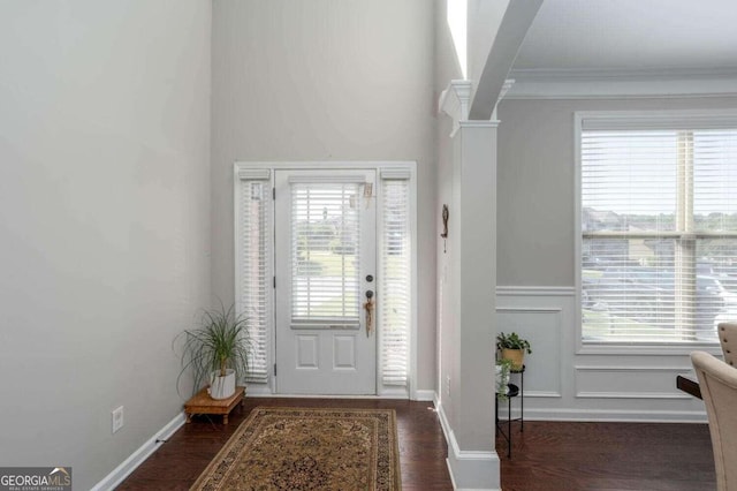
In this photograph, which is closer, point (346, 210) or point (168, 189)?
point (168, 189)

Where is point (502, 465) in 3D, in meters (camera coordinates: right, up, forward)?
(0.87, -1.42, 2.33)

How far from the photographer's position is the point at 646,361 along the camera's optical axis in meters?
2.93

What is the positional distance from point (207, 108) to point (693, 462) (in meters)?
4.56

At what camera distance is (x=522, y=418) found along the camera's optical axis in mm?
2686

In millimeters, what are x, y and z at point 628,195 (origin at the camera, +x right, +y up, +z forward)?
(2126, 410, 2947)

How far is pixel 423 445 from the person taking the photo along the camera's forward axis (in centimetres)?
253

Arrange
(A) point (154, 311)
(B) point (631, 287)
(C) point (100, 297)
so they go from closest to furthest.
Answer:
(C) point (100, 297) → (A) point (154, 311) → (B) point (631, 287)

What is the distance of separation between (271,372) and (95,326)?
1.62 metres

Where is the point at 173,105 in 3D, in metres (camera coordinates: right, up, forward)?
(-1.49, 1.07, 2.74)

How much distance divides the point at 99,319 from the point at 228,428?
4.28 feet

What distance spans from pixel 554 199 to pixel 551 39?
1.16m

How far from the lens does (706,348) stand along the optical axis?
2912 mm

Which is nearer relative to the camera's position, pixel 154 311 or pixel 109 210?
pixel 109 210

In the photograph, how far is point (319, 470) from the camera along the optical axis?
220 centimetres

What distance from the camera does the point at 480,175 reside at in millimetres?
2049

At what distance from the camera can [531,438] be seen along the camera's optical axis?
2.64 m

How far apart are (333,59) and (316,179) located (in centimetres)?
110

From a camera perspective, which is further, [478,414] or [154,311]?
[154,311]

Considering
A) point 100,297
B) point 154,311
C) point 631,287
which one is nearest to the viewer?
point 100,297

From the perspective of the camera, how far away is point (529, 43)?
250 centimetres

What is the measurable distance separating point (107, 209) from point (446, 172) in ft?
7.31

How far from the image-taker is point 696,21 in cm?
225
